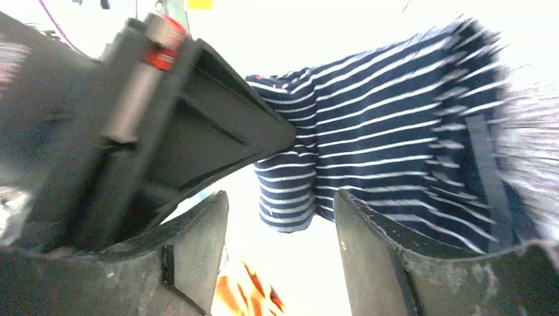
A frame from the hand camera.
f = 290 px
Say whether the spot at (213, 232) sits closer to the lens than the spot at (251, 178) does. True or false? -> true
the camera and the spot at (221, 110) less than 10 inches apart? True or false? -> true
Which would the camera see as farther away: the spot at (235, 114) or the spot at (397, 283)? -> spot at (235, 114)
